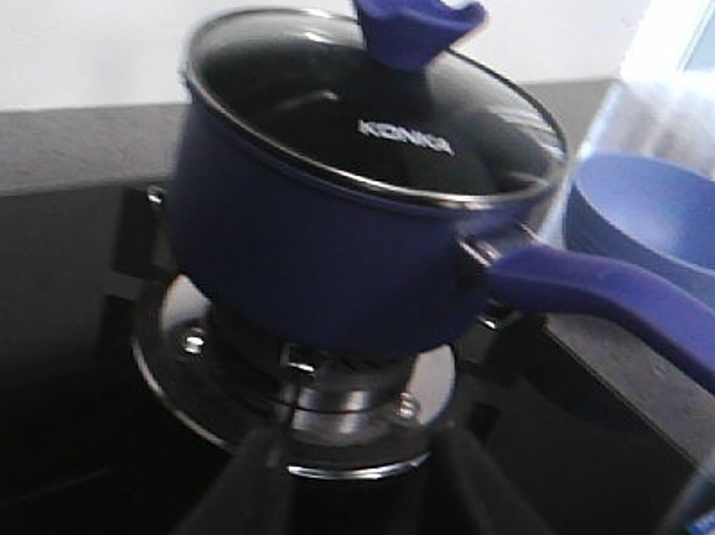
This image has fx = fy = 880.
1. How far off is the spot at pixel (x=311, y=482) from whoever took this picture in cm? Roughly is fine. Just the number.
37
2. How far off is the spot at pixel (x=620, y=164) from whoever took this picture in cm? Roughly is fine. Just the number.
60
3. How far off is the spot at pixel (x=631, y=257) from whoever took this picture in cm? Roughly is fine. Just the number.
51
4. How far off is the spot at pixel (x=552, y=51) from whoever took this picture in cm? Roughly is fine. Just the number.
88
5. How far off is the spot at pixel (x=15, y=51) from whoever took this picture in cm? Roughly is fine. Just the number.
55
6. How far off is the spot at pixel (x=494, y=530) from whoever took this picture in cm? Roughly is fine. Just the number.
10
7. Give me the depth of the spot at pixel (x=135, y=114). Measure in cm. Roughly is fine. Just the number.
60
